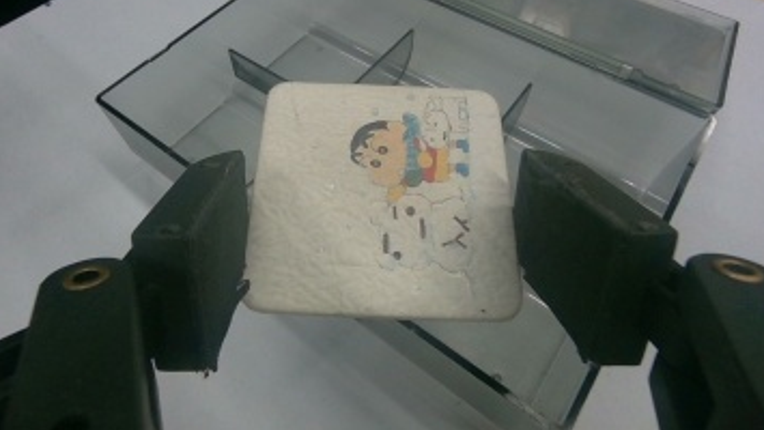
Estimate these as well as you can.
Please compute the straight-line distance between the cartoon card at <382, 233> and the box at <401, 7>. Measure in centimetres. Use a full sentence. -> The 3D distance between the cartoon card at <382, 233> and the box at <401, 7> comes to 15.3 centimeters.
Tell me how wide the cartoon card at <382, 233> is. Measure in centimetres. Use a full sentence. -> To grasp the cartoon card at <382, 233>, the gripper must open about 5.2 centimeters.
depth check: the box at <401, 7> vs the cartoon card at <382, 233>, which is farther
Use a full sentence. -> Comparing how far the box at <401, 7> and the cartoon card at <382, 233> are from the camera, the farther is the box.
